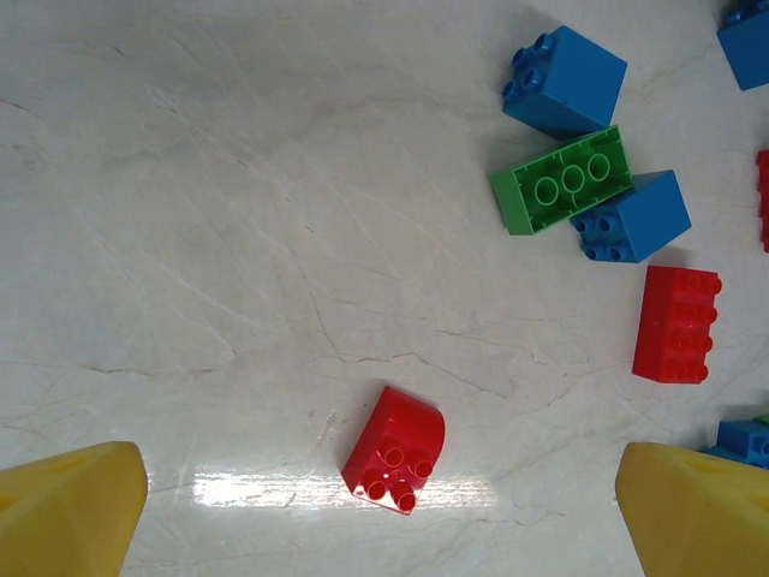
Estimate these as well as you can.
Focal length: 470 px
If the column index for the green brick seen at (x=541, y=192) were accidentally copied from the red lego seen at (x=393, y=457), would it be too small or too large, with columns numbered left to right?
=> too small
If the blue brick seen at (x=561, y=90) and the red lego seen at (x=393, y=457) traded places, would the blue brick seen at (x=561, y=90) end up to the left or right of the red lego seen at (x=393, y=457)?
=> left
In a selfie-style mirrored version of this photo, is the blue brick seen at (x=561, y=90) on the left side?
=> yes
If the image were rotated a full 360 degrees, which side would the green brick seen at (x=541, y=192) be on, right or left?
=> right
